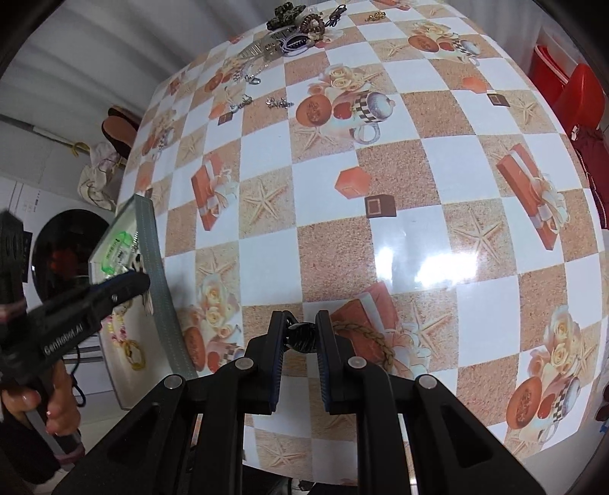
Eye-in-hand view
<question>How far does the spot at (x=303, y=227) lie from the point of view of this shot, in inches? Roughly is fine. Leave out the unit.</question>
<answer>8</answer>
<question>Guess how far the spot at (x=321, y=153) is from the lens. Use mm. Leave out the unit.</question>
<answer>208</answer>
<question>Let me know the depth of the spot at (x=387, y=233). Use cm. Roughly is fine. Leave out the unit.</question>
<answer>18</answer>
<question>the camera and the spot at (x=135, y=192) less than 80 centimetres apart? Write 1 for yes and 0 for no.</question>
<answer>1</answer>
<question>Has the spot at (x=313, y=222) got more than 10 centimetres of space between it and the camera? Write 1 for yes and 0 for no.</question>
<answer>1</answer>
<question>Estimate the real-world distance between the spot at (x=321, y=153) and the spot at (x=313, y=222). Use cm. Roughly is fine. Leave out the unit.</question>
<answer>7</answer>
